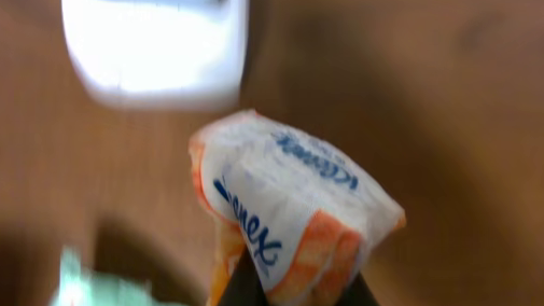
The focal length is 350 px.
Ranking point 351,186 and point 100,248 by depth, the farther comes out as point 100,248.
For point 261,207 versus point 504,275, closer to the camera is point 261,207.
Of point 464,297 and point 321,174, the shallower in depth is point 321,174.
